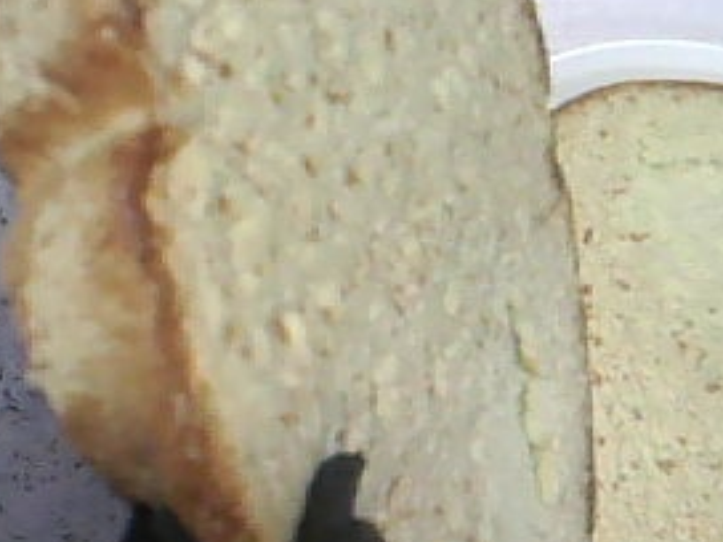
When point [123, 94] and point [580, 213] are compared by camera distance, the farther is point [580, 213].
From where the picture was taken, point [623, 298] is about 312 mm away.
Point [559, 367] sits 164 mm from the camera.
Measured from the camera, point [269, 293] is 115 mm away.
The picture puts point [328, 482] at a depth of 116 mm.
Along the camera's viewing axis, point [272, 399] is 114 mm out.
